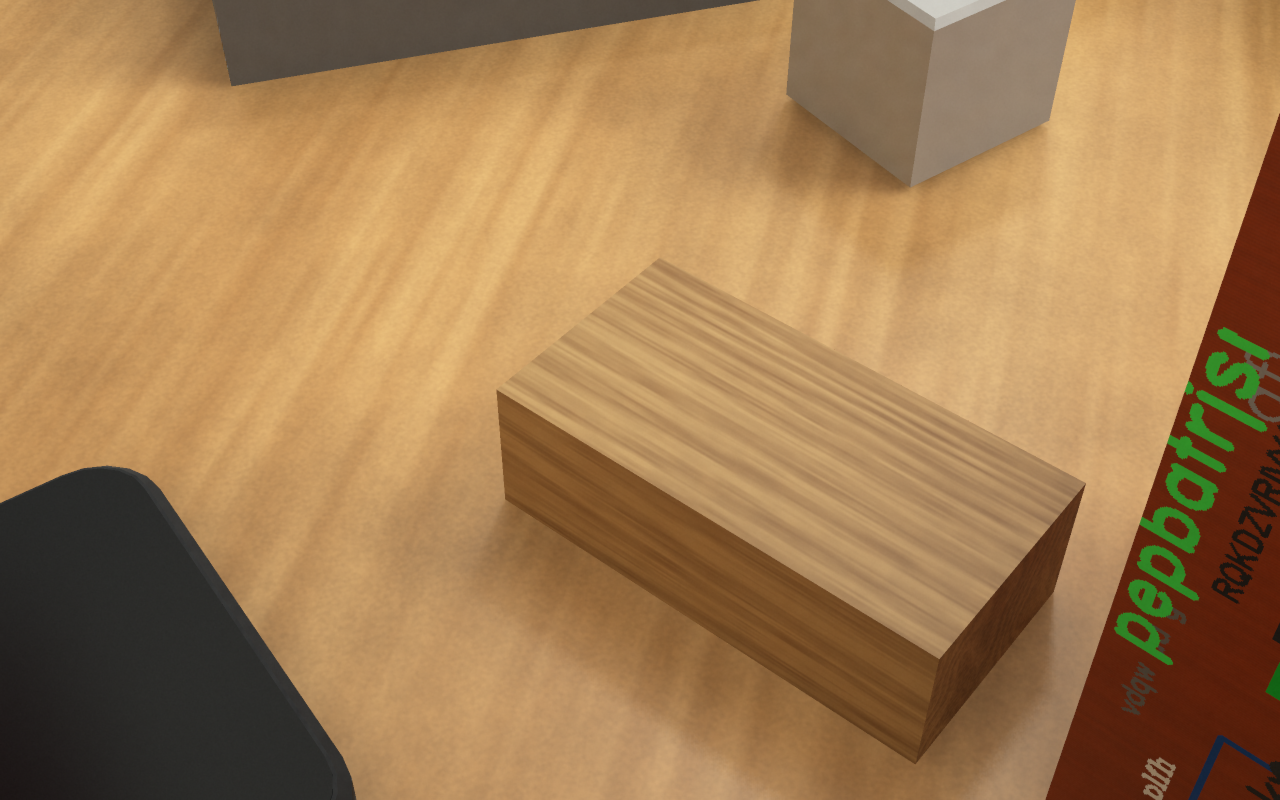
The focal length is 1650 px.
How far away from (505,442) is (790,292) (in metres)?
0.062

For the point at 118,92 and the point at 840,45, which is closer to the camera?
the point at 840,45

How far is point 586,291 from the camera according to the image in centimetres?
25.9

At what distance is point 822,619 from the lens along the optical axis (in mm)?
194

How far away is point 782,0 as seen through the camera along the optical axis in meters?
0.318

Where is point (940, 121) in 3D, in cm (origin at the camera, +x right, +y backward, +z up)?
(4.9, -27.0, 4.6)

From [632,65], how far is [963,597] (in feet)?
0.479

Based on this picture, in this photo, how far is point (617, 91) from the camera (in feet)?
0.974

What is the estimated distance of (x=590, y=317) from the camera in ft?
0.731

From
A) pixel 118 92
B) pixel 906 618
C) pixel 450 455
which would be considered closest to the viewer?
pixel 906 618

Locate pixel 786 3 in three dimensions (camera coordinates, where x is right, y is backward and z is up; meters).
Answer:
(0.028, -0.318, 0.076)

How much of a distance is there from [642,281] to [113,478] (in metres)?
0.076

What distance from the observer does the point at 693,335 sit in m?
0.220

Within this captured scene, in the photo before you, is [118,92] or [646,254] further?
[118,92]

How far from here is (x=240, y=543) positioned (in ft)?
0.731

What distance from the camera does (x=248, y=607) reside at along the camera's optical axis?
215 millimetres

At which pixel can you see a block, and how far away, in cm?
(788, 500), 20.0 cm

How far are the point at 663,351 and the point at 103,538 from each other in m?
0.076
